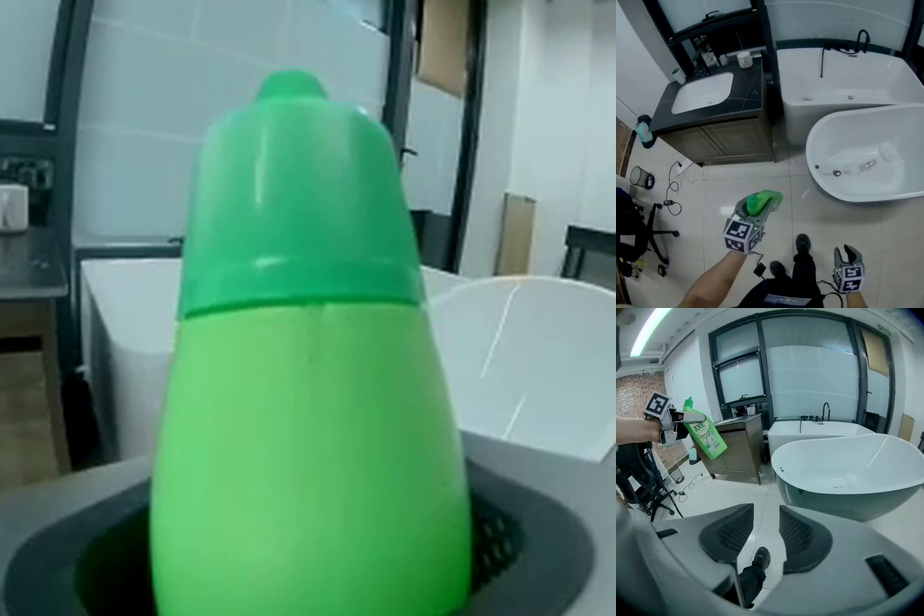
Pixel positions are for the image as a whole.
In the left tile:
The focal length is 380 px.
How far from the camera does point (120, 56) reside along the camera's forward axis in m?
1.07

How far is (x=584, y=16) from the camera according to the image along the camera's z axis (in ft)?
6.78

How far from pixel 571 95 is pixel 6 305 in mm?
3461

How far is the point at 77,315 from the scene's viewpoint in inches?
50.58

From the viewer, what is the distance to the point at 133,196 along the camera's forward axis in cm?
129.6

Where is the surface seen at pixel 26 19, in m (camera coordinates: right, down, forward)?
(-0.907, -0.889, 0.823)

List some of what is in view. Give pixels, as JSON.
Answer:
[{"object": "bottle", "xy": [303, 434]}]

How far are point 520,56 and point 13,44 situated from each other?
2837 mm

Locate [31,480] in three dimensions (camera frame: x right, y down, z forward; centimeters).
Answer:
(-38.6, 26.1, 46.3)

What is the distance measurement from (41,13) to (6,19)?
0.387 feet

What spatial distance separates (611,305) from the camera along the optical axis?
1067mm

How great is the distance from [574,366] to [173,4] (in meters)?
1.89

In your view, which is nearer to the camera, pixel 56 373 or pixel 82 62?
pixel 56 373

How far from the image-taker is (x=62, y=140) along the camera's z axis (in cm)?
101.7

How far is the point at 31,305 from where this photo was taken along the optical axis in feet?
1.31

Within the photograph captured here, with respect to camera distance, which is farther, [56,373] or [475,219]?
[475,219]

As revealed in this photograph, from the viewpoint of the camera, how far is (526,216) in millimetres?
2599

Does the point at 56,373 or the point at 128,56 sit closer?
the point at 56,373
